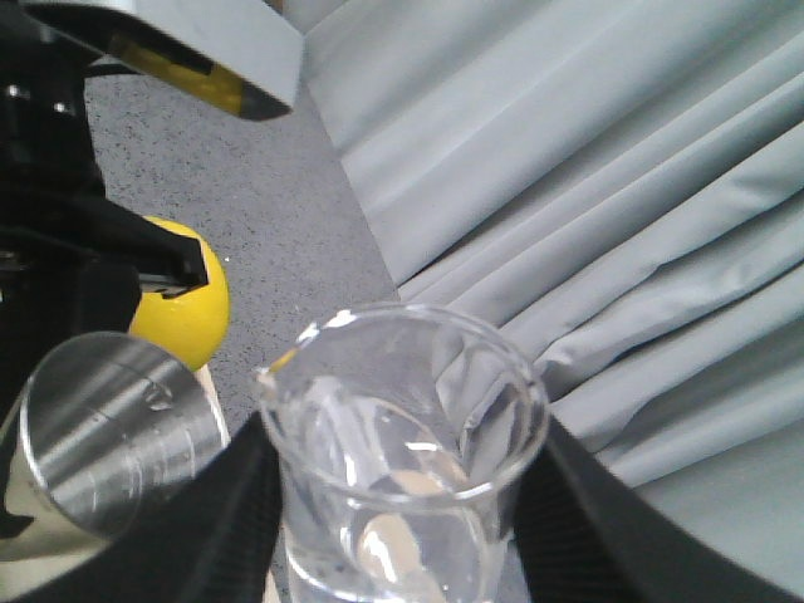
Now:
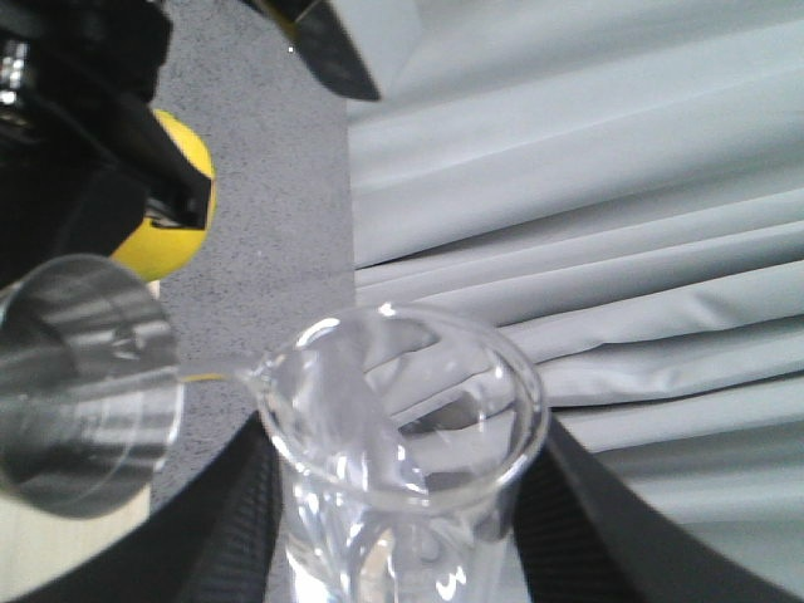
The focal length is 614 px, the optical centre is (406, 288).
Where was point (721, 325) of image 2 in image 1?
[773, 202]
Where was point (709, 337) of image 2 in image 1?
[765, 218]
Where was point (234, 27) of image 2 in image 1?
[198, 113]
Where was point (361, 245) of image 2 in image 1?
[393, 263]
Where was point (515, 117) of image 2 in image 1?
[491, 84]
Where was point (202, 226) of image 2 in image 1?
moved
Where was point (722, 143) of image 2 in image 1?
[703, 23]
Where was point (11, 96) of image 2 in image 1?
moved
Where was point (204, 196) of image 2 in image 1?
moved
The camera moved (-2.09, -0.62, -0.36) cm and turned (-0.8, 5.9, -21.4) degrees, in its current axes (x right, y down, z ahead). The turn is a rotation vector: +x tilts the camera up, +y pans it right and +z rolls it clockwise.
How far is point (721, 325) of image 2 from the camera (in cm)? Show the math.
Same point in image 1: (773, 202)
Lens distortion: small
Without the rotation = (773, 202) rotated by (0.8, -5.9, 21.4) degrees = (700, 320)
Disparity in x = 700 − 721 = -21 px
Pixels from centre = 700 − 406 = 294 px
Depth = (focal length × move right − pixels from centre × move ahead) / disparity = (614 × (-2.09) − 294 × (-0.36)) / (-21) = (-1283.26 − (-105.84)) / (-21) = -1177.42 / (-21) = 56.1 cm
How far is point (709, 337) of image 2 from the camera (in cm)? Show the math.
Same point in image 1: (765, 218)
Lens distortion: small
Without the rotation = (765, 218) rotated by (0.8, -5.9, 21.4) degrees = (688, 331)
Disparity in x = 688 − 709 = -21 px
Pixels from centre = 688 − 406 = 282 px
Depth = (focal length × move right − pixels from centre × move ahead) / disparity = (614 × (-2.09) − 282 × (-0.36)) / (-21) = (-1283.26 − (-101.52)) / (-21) = -1181.74 / (-21) = 56.3 cm
